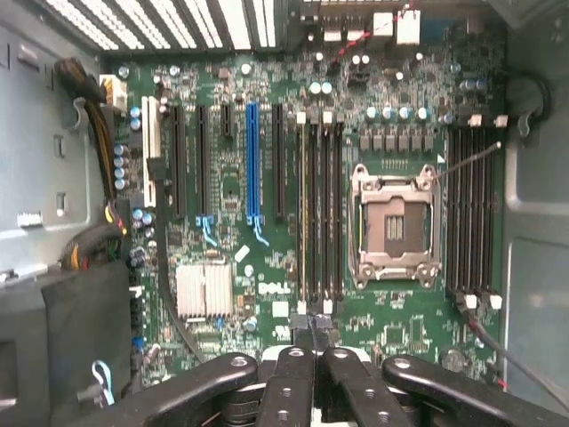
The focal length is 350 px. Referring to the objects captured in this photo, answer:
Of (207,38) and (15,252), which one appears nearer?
(15,252)

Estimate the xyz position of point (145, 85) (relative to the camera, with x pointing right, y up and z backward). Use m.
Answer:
(-0.114, 0.109, -0.286)

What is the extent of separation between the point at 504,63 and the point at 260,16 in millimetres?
205

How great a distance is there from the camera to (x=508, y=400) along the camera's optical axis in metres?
0.08

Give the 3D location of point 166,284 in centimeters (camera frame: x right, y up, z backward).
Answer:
(-9.8, -5.5, -29.2)

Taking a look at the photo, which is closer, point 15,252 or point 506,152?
point 15,252

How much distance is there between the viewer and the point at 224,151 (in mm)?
289

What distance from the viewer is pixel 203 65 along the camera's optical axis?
0.28 m

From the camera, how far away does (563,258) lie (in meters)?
0.23

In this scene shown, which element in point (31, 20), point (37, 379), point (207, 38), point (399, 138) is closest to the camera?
point (37, 379)

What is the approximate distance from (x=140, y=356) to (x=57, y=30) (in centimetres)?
24.9

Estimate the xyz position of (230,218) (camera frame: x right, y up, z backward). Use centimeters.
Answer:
(-4.4, 0.0, -29.2)

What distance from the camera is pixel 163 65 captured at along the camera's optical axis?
0.935ft

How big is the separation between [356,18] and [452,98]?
10.2cm

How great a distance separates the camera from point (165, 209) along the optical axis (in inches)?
11.47

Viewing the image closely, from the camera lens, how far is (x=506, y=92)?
0.936ft

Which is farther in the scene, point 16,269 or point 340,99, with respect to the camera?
point 340,99

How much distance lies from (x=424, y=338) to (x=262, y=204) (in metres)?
0.18

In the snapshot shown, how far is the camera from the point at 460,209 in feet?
0.95

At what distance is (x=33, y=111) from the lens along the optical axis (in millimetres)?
208

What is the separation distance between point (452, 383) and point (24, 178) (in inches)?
9.12

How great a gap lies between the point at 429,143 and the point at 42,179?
278 mm

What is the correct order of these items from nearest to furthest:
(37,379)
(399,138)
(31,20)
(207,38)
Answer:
(37,379) < (31,20) < (207,38) < (399,138)
